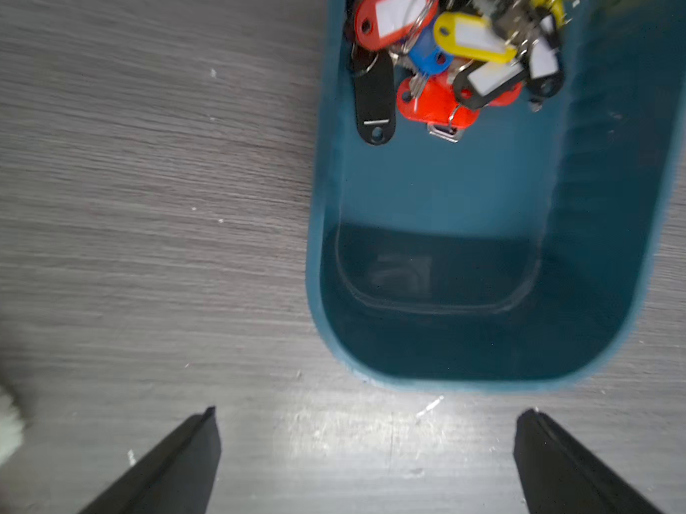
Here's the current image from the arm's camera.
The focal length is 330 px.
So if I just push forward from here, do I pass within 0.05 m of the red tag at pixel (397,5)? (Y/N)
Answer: N.
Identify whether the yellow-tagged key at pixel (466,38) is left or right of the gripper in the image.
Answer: Right.
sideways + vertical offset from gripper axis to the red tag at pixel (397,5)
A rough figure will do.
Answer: It's 2 cm to the right and 11 cm up in the gripper's frame.
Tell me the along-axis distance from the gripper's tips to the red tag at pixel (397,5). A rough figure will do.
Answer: Around 13 cm to go.
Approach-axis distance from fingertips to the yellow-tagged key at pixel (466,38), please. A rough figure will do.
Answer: Close to 14 cm.
